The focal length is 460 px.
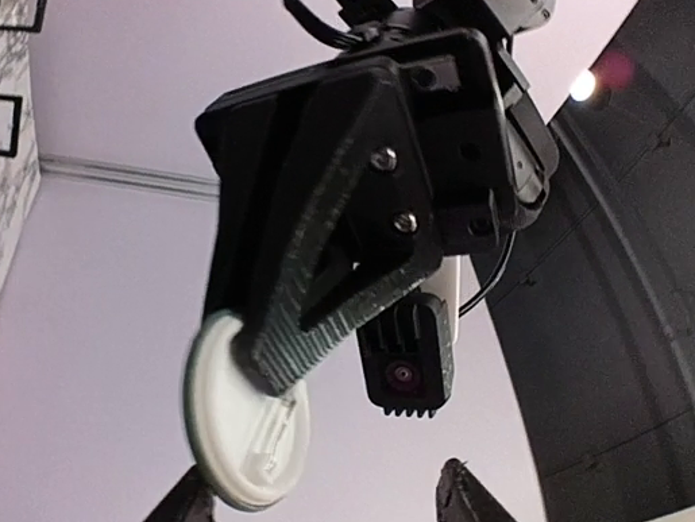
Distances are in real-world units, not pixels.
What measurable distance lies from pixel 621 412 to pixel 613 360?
10.96 inches

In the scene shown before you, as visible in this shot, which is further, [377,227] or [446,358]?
[446,358]

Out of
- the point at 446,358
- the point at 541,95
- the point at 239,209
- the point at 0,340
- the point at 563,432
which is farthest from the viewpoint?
the point at 563,432

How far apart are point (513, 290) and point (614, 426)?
116.5 centimetres

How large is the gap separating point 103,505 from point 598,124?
2.758 meters

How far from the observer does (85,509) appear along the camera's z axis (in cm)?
47.2

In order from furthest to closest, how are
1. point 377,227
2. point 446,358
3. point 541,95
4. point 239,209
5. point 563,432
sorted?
point 563,432, point 541,95, point 446,358, point 377,227, point 239,209

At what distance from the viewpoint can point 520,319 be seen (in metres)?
2.860

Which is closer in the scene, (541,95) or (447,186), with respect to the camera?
(447,186)

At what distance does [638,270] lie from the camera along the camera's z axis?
6.636 feet

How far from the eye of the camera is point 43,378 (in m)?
0.541

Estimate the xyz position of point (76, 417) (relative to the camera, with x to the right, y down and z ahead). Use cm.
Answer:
(-37.1, 22.1, 53.5)

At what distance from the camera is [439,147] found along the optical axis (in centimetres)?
13.2

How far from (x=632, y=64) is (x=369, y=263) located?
269.4 centimetres

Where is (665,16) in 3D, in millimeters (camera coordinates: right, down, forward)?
(1694, -1249, 1779)

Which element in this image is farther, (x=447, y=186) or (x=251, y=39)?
(x=251, y=39)

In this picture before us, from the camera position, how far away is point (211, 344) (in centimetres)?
7.7

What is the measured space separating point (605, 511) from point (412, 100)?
8.967 ft

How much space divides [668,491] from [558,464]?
2.549ft

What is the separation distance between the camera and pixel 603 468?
2076mm

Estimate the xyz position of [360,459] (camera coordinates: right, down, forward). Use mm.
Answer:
(24, 311, 678)

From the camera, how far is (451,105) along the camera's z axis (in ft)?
0.421

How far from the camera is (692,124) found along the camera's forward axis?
172.9 centimetres
